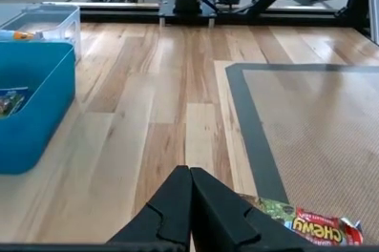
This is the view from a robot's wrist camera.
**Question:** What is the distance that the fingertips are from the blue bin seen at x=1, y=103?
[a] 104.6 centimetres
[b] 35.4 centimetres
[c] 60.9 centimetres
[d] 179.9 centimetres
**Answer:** b

